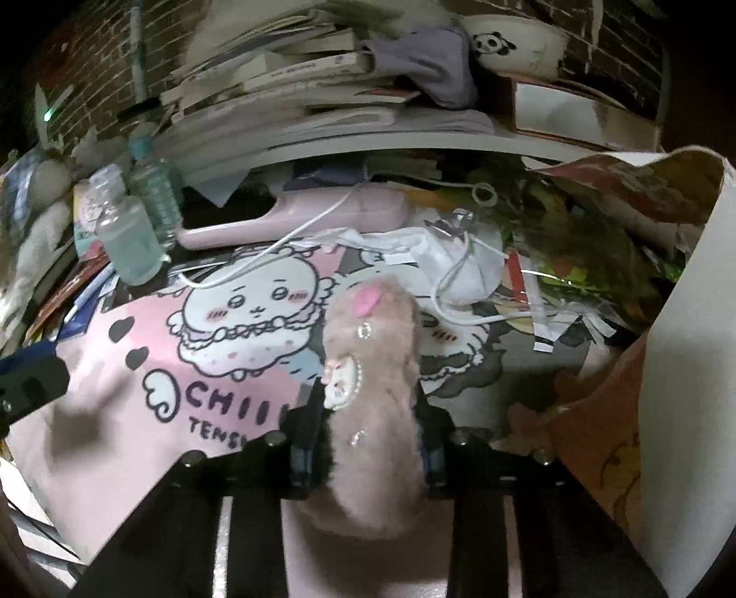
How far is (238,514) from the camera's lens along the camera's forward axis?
4.8cm

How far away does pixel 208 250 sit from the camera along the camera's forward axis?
0.678 ft

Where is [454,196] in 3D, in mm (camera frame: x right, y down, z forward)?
(79, -104, 232)

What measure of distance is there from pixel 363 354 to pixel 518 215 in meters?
0.215

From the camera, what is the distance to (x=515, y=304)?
0.546 ft

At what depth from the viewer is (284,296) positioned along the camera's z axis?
17.5 cm

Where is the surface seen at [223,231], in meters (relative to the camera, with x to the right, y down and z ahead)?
(-0.113, -0.062, 0.193)

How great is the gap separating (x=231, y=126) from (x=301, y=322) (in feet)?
0.668

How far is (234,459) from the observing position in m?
0.068

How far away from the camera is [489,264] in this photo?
18.9 cm

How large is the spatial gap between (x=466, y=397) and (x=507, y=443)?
0.032 meters

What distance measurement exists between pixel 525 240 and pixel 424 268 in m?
0.101

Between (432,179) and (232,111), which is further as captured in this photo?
(432,179)

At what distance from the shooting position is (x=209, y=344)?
14.9 centimetres

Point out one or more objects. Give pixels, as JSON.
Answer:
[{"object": "clear bottle", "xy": [131, 239]}]

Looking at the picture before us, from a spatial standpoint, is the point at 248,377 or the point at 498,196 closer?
the point at 248,377

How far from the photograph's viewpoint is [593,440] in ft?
0.262

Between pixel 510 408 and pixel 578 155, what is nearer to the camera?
pixel 510 408
